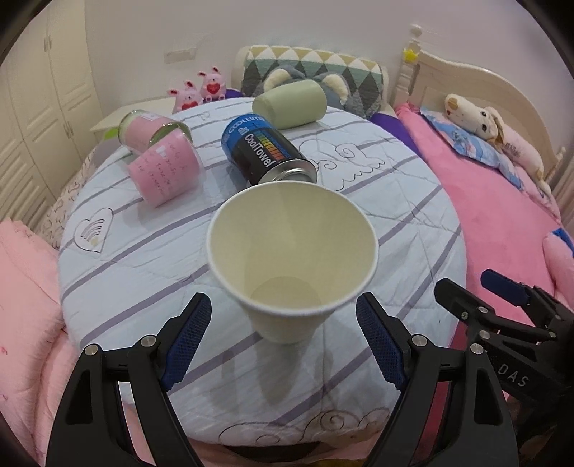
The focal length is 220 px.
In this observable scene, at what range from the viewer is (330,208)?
115mm

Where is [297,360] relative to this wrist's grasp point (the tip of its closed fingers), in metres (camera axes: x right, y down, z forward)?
(0.011, 0.049, 0.000)

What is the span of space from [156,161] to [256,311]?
0.588 ft

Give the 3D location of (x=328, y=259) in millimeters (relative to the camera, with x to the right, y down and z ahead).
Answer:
(28, 14, 131)

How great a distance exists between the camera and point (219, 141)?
11.52 inches

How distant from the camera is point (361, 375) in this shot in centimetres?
12.3

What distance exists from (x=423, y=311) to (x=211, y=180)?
0.253m

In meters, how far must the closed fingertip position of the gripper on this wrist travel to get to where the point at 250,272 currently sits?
0.026

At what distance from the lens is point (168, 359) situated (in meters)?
0.063

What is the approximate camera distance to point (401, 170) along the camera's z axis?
276 millimetres

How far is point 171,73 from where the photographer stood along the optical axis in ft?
3.280

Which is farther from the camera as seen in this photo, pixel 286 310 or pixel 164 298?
pixel 164 298

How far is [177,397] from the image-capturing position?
107 millimetres

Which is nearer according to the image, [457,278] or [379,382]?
[379,382]

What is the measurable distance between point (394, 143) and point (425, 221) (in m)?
0.187

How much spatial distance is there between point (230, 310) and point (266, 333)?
38 mm

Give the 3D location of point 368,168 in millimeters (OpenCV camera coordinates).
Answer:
(116, -90, 270)

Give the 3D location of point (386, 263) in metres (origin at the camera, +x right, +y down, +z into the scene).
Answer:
(0.092, 0.025, 0.180)

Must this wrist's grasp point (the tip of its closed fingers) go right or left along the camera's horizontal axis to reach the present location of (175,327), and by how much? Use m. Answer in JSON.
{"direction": "left", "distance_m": 0.044}

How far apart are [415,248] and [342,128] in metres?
0.249

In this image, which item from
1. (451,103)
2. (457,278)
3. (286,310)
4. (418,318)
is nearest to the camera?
(286,310)

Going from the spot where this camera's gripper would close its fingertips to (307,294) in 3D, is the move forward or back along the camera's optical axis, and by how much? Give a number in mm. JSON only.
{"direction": "forward", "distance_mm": 30}

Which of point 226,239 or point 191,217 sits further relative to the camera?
point 191,217

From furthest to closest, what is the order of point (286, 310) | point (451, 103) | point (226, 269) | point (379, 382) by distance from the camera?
point (451, 103) → point (379, 382) → point (226, 269) → point (286, 310)

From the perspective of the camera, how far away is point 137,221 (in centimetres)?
19.4

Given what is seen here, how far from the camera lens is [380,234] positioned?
0.659 ft

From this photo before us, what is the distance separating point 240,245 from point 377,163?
9.75 inches
